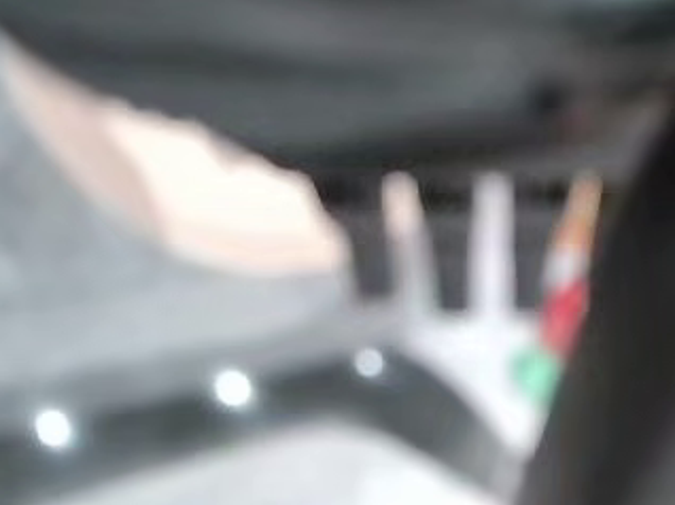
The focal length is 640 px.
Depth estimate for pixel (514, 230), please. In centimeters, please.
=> I'd estimate 17.0 cm.
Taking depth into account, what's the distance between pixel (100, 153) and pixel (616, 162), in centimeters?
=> Estimated: 14.8 cm.
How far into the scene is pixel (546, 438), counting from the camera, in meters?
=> It's about 0.066 m away.
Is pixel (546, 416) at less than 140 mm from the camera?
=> yep
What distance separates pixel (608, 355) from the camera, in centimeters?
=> Depth: 5.7 cm.
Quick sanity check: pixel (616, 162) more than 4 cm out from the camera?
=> yep
